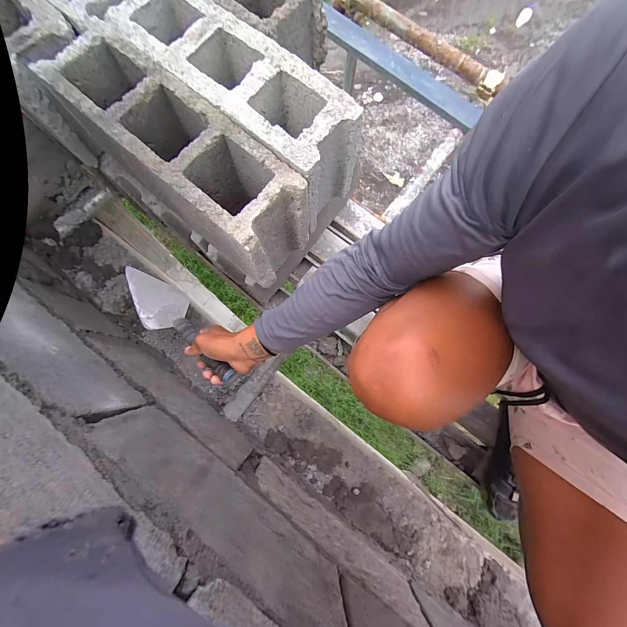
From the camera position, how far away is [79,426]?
1.053 ft

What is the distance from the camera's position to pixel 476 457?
0.671 m

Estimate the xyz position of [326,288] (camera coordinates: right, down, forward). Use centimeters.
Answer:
(1.8, -3.5, 40.5)

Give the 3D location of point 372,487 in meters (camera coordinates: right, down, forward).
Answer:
(0.147, 0.435, 0.721)

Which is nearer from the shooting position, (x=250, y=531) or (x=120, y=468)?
(x=120, y=468)

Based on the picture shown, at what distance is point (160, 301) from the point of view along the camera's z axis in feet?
1.992

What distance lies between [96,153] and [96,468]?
1.839 ft

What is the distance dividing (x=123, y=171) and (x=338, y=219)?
490mm

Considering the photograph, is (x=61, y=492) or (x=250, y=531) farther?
(x=250, y=531)

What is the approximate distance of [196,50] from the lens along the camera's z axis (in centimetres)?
41.7

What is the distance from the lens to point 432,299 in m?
0.315

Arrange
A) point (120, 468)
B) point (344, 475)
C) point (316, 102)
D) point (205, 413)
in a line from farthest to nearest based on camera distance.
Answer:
1. point (344, 475)
2. point (205, 413)
3. point (316, 102)
4. point (120, 468)

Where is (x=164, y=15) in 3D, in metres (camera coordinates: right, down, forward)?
(-0.237, -0.475, 0.465)

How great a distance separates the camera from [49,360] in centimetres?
39.4

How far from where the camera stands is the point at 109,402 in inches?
15.92

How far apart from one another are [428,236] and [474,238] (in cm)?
4.3

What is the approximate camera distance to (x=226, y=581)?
0.888 ft

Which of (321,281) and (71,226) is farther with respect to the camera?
(71,226)

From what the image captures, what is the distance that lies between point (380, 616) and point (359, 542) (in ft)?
0.632

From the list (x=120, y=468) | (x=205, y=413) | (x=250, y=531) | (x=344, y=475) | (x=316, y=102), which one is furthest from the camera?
(x=344, y=475)

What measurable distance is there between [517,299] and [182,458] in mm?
449

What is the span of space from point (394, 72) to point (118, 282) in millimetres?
1041

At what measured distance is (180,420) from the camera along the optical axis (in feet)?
1.693
